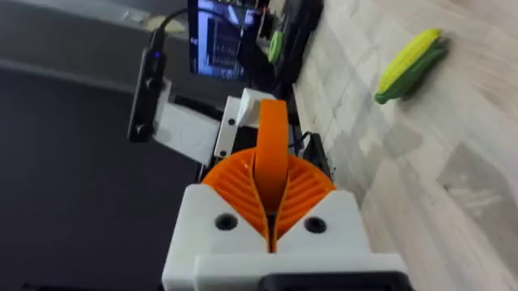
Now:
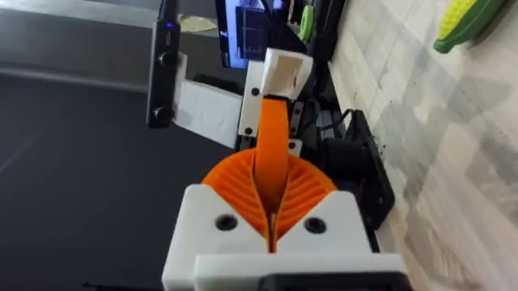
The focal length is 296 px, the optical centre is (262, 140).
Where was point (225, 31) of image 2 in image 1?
[195, 39]
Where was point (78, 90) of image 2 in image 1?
[29, 80]
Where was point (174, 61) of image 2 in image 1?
[158, 86]
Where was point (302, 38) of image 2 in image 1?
[270, 59]
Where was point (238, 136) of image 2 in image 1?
[213, 156]
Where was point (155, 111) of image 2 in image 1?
[138, 128]
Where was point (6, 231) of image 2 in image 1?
out of view
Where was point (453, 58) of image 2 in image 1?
[389, 107]
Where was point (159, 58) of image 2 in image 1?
[146, 82]
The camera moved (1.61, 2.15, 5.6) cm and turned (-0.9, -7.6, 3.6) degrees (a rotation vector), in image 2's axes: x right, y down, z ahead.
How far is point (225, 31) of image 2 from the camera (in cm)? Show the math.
Match in image 1: (195, 39)
Lens distortion: small
With the camera's turn undone = (195, 39) rotated by (0.9, 7.6, -3.6) degrees = (229, 39)
Disparity in y = 39 - 31 = 8 px, too small to triangulate
Estimated depth ≈ 152.5 cm
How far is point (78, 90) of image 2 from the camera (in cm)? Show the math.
Match in image 1: (29, 80)
Lens distortion: small
With the camera's turn undone = (29, 80) rotated by (0.9, 7.6, -3.6) degrees = (83, 93)
Disparity in x = 83 - 78 = 5 px, too small to triangulate
Estimated depth ≈ 316.6 cm
